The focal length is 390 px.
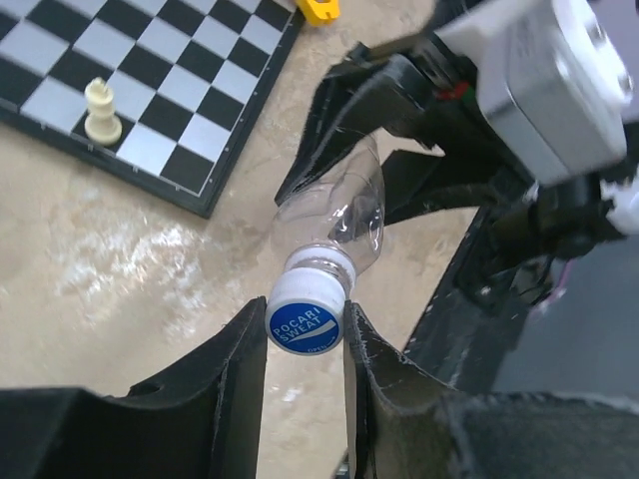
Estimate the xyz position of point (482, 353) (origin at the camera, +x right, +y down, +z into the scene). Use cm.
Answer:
(17.6, 12.5, 43.5)

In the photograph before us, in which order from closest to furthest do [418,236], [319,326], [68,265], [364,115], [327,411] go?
[319,326], [364,115], [68,265], [327,411], [418,236]

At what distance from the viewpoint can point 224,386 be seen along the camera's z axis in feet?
0.240

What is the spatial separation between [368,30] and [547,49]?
1.533 feet

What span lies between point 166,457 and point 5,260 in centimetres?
30.7

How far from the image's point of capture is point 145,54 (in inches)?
13.41

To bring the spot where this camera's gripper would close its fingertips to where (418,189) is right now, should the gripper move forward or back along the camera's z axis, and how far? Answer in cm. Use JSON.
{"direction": "forward", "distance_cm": 6.3}

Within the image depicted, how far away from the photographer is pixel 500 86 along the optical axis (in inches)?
4.20

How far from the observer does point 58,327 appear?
11.00 inches

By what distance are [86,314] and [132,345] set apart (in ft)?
0.133

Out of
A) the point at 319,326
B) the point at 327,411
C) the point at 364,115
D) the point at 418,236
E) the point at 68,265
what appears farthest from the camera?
the point at 418,236

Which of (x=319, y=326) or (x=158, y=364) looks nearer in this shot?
(x=319, y=326)

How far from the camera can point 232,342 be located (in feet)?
0.321

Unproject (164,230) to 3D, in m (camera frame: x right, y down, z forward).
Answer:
(-0.137, -0.011, 0.329)

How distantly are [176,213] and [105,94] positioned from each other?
10.8 cm

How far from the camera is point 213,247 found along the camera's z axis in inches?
13.52

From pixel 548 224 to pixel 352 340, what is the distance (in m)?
0.363

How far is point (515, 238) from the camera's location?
1.468 ft

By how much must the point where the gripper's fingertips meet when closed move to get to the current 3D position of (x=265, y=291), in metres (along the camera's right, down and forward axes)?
(-0.047, 0.020, 0.205)

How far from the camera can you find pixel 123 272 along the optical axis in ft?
1.008

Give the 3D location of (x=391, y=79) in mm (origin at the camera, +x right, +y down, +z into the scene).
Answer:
(25, -61, 146)

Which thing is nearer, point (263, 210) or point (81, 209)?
point (81, 209)

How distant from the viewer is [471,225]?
0.490m

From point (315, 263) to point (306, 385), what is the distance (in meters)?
0.230

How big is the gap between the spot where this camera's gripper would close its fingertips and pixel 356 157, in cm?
9.2

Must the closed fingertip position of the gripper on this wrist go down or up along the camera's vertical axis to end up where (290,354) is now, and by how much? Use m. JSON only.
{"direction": "down", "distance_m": 0.076}

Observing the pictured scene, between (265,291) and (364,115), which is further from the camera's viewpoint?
(265,291)
